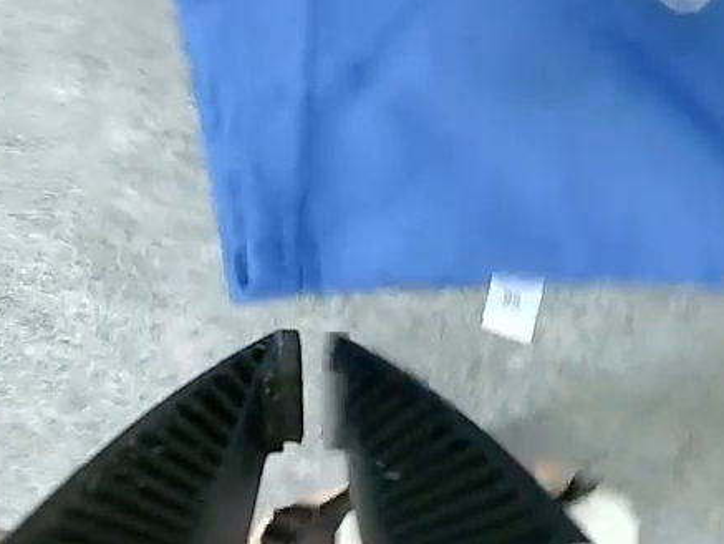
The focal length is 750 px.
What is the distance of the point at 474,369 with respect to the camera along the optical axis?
0.793ft

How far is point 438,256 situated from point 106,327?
0.103 meters

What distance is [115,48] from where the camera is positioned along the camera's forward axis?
188 mm

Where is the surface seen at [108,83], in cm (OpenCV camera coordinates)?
(-6.6, -4.9, 19.2)

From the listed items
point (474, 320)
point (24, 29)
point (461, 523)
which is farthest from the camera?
point (474, 320)

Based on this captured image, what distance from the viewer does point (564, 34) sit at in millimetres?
192

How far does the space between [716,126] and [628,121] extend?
0.024 metres

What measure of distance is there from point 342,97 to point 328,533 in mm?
156

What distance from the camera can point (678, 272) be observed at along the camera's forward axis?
223 mm

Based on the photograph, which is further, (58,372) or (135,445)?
(58,372)

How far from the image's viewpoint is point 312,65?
0.193m

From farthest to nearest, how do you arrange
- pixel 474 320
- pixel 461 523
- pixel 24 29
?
1. pixel 474 320
2. pixel 24 29
3. pixel 461 523

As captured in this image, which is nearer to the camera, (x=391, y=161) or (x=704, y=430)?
(x=391, y=161)

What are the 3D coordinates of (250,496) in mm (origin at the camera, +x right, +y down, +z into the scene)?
(-17, 33, 114)

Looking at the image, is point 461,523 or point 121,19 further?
point 121,19

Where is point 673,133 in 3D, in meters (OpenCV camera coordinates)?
(0.083, -0.037, 0.205)

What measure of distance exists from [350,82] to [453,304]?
76 mm

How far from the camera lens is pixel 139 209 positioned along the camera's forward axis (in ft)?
0.690

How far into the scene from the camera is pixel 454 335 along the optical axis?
236 millimetres

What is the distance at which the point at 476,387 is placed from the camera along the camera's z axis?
245 millimetres

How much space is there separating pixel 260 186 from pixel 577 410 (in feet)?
0.416

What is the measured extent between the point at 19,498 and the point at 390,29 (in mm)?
201

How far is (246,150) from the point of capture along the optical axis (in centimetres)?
20.3
